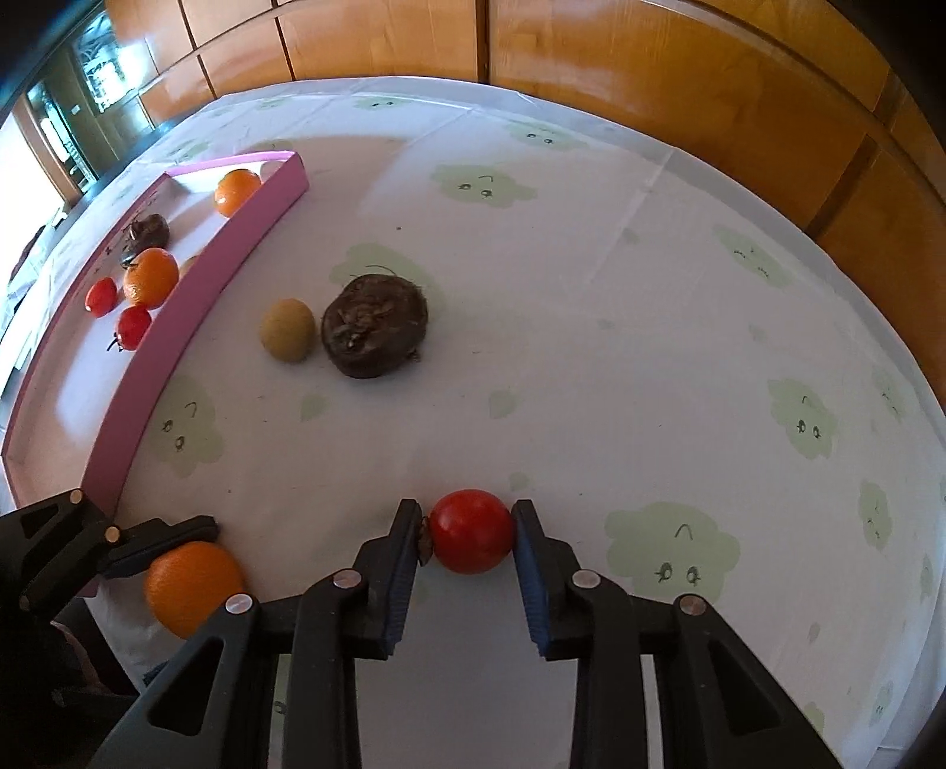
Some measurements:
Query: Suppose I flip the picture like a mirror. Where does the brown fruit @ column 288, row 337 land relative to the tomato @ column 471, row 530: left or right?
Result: right
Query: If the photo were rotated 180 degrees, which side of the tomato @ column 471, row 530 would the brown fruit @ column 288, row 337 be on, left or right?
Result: right
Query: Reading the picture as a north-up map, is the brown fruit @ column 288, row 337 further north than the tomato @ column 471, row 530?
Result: yes
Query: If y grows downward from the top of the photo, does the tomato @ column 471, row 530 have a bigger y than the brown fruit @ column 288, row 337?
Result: yes
